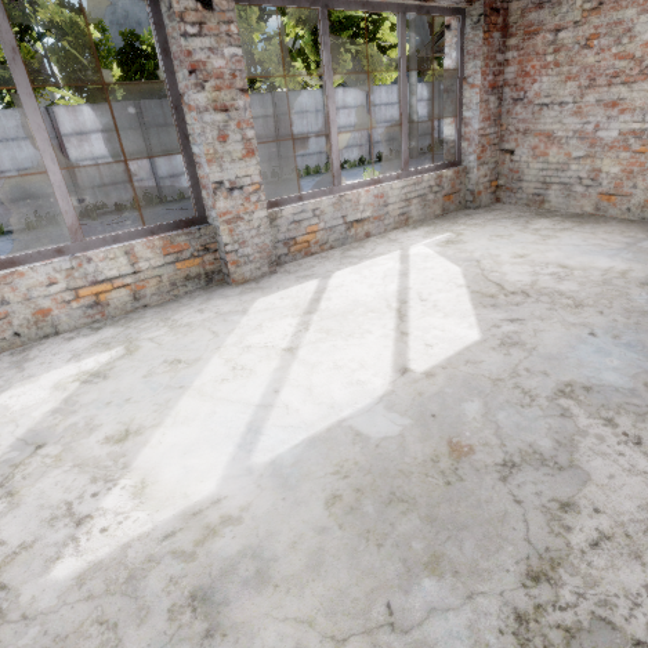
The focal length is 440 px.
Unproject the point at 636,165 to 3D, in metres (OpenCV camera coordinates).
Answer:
(4.24, -2.15, 5.75)

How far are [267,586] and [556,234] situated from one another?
5.60 metres

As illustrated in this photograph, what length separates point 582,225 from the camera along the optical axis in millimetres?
5952

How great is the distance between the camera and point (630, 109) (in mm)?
5595

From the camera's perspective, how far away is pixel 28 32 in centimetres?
1792

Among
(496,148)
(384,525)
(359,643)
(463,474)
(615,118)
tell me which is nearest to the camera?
(359,643)

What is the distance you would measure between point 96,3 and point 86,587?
9843 centimetres

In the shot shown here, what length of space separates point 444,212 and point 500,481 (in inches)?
228

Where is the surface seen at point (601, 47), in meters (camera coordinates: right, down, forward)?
(3.68, -3.65, 5.62)

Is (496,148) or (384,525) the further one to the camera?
(496,148)

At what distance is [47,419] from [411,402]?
2498 millimetres

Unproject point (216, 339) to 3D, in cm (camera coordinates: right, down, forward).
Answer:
(-95, 13, 400)

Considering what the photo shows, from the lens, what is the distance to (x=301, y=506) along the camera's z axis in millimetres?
2227

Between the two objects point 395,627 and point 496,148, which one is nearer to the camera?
point 395,627

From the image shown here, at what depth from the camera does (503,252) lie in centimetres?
531

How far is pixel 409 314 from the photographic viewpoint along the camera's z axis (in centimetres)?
404

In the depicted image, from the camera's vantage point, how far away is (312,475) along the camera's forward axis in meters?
2.40

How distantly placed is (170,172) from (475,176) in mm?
14924

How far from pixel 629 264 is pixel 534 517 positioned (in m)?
3.76

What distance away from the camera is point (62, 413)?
10.5 ft

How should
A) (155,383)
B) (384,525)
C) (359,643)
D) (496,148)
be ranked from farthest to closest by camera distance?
(496,148)
(155,383)
(384,525)
(359,643)

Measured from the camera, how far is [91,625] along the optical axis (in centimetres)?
183

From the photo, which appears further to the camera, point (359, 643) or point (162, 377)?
point (162, 377)
